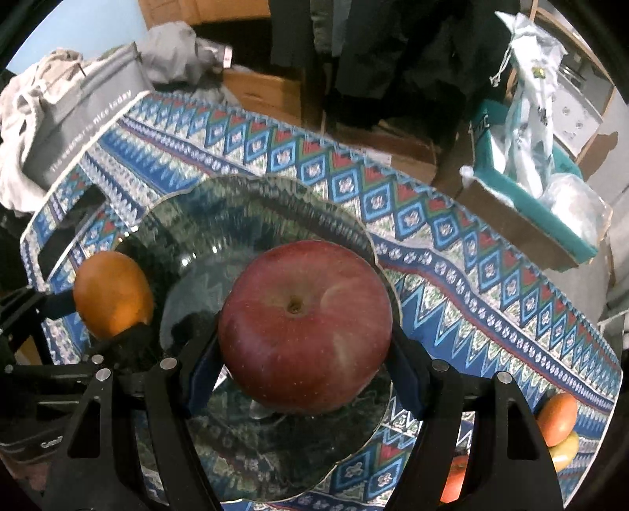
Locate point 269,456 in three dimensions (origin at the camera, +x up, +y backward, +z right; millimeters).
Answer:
(-147, -130, -26)

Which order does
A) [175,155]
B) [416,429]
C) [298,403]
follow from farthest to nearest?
[175,155]
[416,429]
[298,403]

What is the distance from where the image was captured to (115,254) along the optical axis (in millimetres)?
124

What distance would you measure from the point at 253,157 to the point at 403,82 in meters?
0.39

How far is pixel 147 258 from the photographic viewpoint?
21.2 cm

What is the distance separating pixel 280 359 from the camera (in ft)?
0.24

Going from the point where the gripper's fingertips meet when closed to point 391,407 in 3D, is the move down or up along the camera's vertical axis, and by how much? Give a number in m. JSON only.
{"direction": "down", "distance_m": 0.071}

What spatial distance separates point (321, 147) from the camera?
0.23m

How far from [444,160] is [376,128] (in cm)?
23.3

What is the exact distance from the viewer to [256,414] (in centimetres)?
15.0

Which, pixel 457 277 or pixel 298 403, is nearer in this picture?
pixel 298 403

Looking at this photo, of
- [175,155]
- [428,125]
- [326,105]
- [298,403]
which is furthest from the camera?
[326,105]

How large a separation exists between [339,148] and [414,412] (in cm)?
23.4

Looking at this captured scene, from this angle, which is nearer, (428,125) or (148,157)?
(148,157)

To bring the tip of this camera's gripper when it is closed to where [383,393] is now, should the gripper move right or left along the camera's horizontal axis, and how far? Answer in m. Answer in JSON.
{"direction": "right", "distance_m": 0.051}

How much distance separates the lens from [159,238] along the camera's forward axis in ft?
0.72

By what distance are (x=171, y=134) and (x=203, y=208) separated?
0.558 ft

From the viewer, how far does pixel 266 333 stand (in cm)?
7.8

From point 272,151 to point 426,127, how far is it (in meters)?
0.52

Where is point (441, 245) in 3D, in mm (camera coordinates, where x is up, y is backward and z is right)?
(7, -173, 110)

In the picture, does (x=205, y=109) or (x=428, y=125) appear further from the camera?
(x=428, y=125)

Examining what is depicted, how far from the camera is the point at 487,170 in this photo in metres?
0.28

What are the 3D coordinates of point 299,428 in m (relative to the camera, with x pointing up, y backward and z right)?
(-0.118, -0.133, -0.003)

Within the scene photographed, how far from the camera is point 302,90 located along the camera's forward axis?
572mm

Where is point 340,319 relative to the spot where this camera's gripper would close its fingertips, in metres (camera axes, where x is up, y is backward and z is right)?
(0.014, 0.050, 0.011)

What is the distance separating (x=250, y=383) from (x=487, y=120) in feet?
1.65

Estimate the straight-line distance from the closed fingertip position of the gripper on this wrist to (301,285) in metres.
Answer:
0.05
